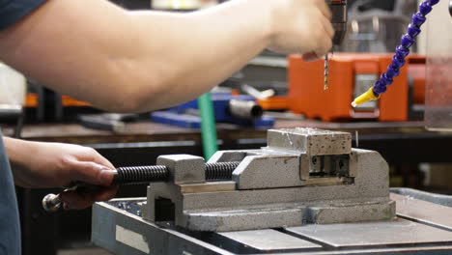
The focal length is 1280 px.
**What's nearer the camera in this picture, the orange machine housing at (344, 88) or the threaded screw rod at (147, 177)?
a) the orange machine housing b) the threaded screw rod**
b

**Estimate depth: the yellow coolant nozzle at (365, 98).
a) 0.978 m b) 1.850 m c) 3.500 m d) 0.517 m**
b

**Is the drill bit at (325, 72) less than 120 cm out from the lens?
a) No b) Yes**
a

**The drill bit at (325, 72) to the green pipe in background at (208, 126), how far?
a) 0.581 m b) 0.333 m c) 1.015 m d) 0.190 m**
c

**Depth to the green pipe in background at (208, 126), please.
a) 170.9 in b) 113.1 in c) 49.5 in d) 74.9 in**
b

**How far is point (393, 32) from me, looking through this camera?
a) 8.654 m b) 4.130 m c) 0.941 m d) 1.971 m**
b

